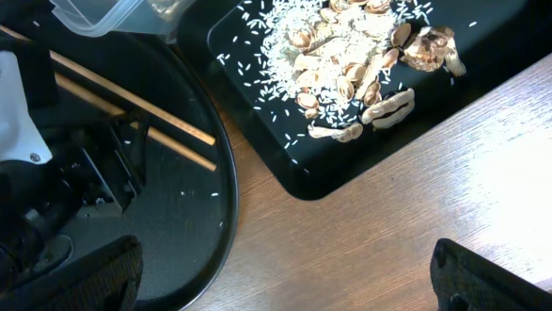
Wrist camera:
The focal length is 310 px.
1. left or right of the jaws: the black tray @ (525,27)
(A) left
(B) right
(B) right
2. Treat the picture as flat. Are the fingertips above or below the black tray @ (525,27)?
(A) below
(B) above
(A) below
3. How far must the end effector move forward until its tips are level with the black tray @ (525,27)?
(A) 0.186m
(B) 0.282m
(A) 0.186m
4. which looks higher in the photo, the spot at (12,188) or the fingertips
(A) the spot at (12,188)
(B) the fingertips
(A) the spot at (12,188)
